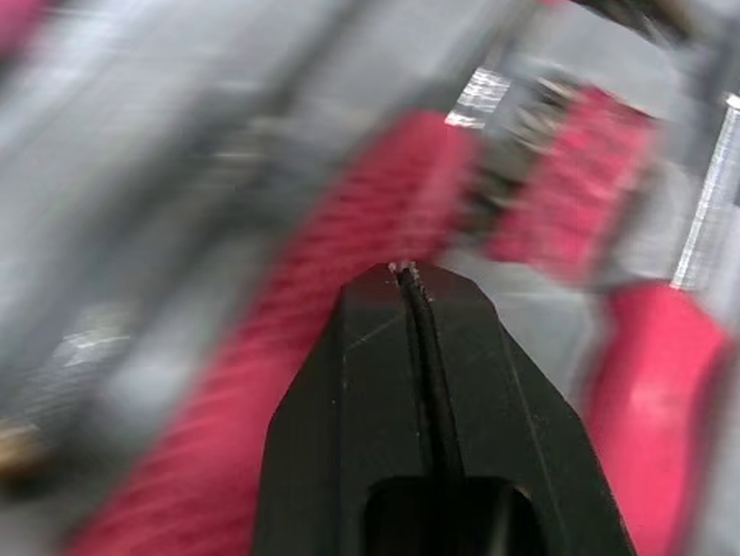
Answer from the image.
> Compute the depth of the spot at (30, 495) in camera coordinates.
8.6 centimeters.
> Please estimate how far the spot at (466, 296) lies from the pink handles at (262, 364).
3.2 centimeters.
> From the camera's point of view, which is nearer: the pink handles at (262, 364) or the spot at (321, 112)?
The pink handles at (262, 364).
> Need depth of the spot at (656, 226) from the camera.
12.6 centimeters.
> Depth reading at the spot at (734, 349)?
11.9 centimeters.
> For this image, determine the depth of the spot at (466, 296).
7.9 centimeters.
